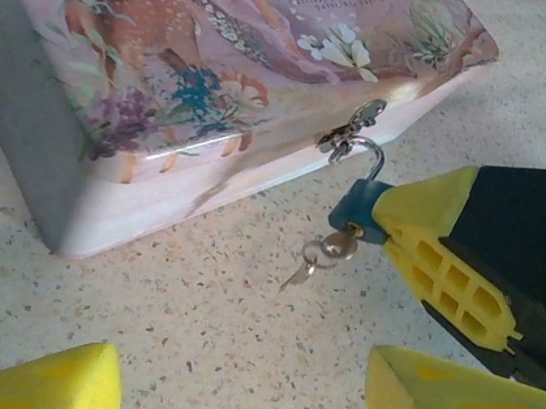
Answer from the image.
Is the pink tin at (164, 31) still farther away than 6 cm along the line the tool tip is pointing? (yes/no)
Yes.
sideways and vertical correction to aim the gripper at the pink tin?
Left: 2.7 cm, up: 4.1 cm.
